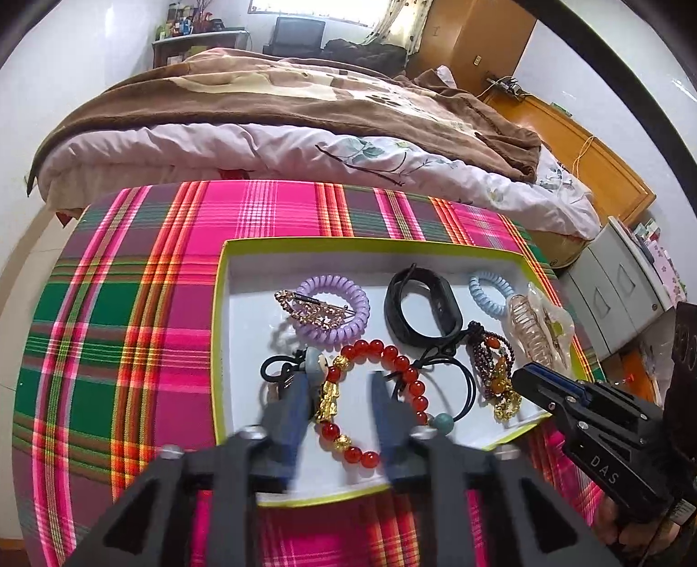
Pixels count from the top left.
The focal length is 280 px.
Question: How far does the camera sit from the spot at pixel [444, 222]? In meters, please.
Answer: 0.304 m.

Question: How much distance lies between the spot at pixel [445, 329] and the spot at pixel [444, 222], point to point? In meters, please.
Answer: 0.158 m.

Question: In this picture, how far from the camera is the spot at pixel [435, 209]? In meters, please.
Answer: 0.317 m.

